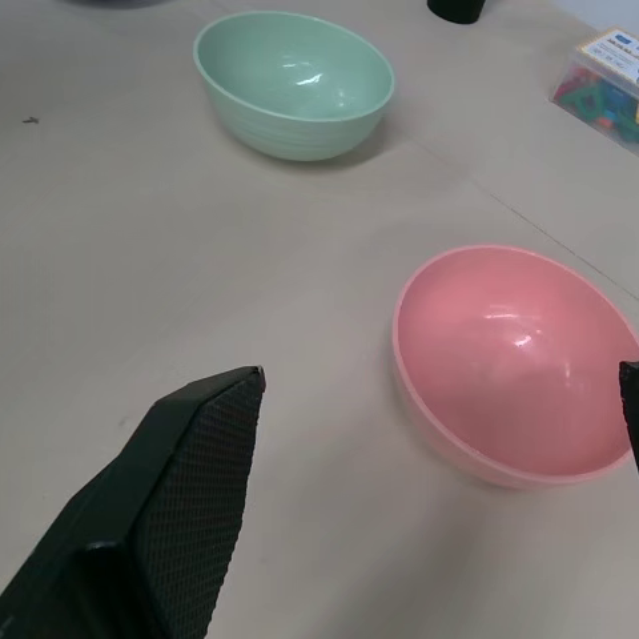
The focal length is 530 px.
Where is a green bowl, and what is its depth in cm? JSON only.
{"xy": [300, 87], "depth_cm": 40.3}
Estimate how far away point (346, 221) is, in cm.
35.9
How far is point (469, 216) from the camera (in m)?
0.399
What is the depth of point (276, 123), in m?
0.317
